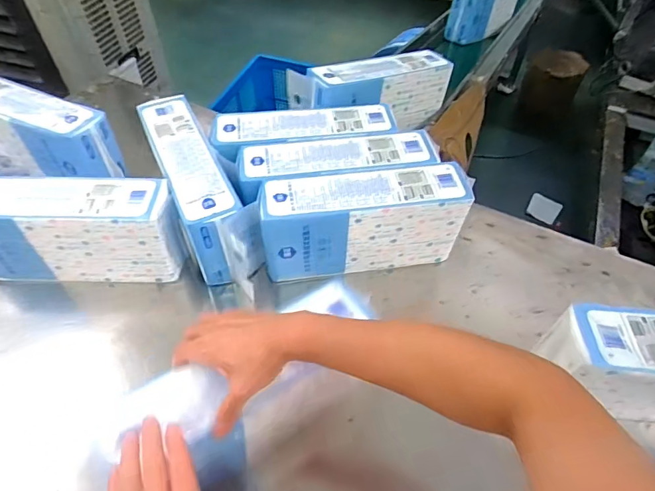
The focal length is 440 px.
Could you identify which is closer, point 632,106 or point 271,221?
point 271,221

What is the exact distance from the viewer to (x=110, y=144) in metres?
0.79

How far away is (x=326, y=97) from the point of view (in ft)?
2.59

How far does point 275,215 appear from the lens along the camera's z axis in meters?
0.63

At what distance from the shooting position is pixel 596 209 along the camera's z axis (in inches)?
65.73

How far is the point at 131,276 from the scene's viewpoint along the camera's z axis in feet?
2.36

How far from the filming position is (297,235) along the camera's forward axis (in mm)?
654

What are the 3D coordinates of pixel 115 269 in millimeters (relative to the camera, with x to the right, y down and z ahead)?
(-342, 39, 710)

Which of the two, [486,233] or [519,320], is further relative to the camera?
[486,233]

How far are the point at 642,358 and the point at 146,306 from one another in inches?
28.26

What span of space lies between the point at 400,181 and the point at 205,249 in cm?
31.3

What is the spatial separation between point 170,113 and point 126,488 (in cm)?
60.1

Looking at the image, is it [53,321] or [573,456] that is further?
[53,321]

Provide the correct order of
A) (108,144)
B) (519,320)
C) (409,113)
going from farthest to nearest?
(409,113)
(108,144)
(519,320)

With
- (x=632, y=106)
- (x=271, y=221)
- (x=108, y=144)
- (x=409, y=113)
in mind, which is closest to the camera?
(x=271, y=221)

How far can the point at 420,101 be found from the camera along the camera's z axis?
0.90 metres

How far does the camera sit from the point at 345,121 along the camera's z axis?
0.76 metres

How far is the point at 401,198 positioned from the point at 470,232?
22.6cm

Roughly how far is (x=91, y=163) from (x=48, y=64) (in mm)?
513

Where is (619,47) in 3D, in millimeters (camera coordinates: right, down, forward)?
(1299, -882, 1948)

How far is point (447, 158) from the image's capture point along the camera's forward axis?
0.89 m

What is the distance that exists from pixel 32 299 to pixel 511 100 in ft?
7.34

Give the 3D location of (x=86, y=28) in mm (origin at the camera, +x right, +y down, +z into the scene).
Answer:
(-612, -552, 1115)
